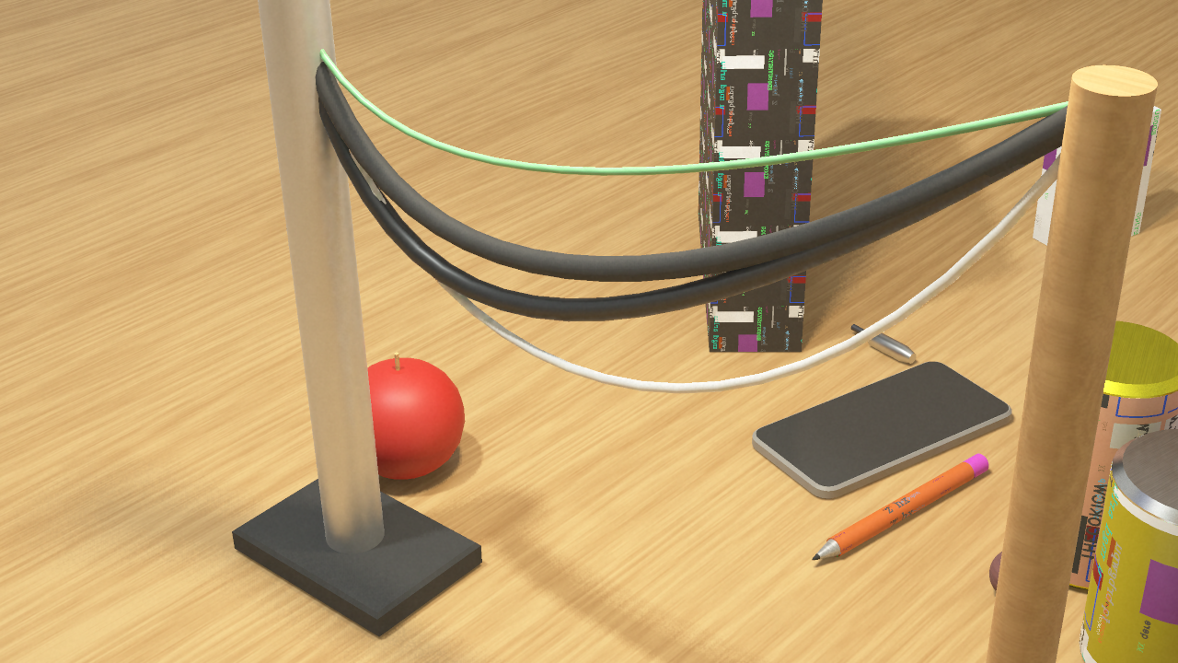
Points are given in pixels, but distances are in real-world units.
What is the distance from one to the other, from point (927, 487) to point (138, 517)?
423mm

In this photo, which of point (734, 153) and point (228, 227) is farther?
point (228, 227)

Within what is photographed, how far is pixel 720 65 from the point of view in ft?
2.951

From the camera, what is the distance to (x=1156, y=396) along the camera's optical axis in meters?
0.734

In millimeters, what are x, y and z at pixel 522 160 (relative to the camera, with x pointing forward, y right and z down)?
(1245, -52, -133)

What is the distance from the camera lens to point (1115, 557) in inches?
27.75

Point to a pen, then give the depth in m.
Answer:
[903,507], 0.842 m

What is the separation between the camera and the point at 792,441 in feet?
2.947

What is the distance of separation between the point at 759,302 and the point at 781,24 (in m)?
0.177

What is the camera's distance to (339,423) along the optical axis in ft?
2.518

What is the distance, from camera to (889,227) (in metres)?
0.517

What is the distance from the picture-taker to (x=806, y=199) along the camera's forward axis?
94.1cm

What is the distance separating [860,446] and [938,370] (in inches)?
3.81

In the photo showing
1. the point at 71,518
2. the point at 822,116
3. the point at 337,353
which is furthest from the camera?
the point at 822,116

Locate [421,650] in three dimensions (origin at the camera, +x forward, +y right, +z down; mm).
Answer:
(768, -80, 153)

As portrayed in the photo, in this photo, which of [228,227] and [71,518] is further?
[228,227]

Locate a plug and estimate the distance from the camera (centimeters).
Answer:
(890, 346), 98.3 centimeters

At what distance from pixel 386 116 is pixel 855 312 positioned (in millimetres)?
457

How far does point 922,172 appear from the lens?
1.215 m
